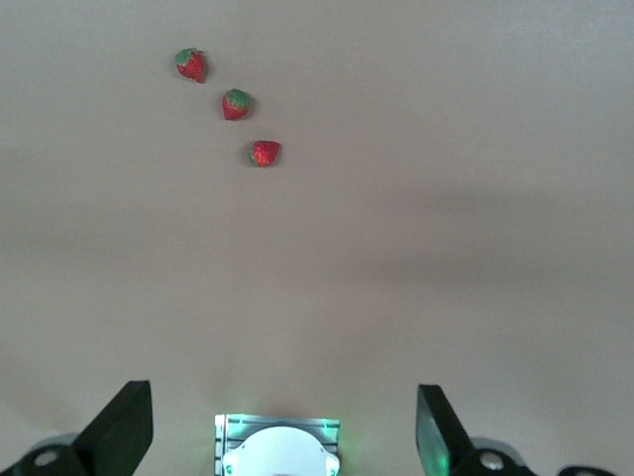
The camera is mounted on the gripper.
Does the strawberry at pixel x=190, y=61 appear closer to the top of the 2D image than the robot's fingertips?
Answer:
yes
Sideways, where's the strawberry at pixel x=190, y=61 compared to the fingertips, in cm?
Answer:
left 12.8cm
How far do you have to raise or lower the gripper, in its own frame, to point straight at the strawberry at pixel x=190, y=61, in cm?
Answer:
up 20.5cm
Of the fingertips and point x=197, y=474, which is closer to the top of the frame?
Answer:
the fingertips
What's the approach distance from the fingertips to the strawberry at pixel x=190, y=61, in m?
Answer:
around 0.361m
